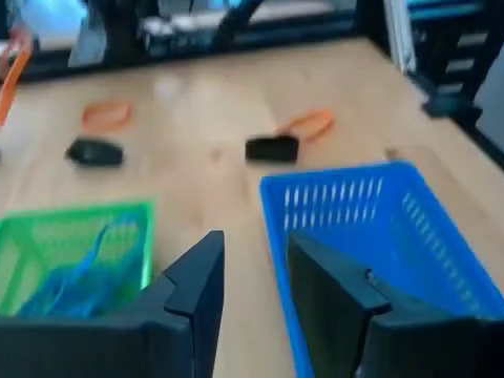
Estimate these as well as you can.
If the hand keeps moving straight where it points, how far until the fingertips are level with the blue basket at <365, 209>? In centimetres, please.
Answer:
It's 15.3 centimetres.
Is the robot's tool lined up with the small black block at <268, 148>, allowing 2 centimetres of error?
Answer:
Nope.
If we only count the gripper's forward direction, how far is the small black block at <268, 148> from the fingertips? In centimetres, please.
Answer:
Around 22.6 centimetres to go.
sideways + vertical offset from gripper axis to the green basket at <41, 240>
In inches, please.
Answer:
It's 5.8 inches left and 2.6 inches down.
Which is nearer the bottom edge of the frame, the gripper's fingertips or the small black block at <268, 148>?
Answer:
The gripper's fingertips are closer to the bottom edge than the small black block at <268, 148>.
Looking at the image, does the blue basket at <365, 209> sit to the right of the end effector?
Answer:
Yep.
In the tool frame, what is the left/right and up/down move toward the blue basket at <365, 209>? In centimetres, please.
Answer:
It's 10.1 centimetres right and 5.0 centimetres down.
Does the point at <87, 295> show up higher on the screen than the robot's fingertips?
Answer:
Nope.
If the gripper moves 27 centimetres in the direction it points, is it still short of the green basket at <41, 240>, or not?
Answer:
Nope.
